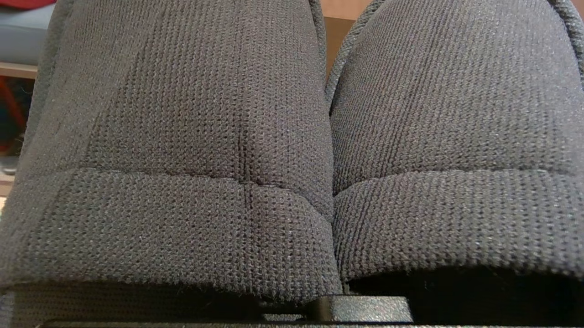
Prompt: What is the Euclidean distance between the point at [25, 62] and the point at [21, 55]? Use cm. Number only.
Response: 1.4

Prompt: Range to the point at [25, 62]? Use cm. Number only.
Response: 62.2

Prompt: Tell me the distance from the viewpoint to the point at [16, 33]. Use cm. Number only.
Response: 58.7

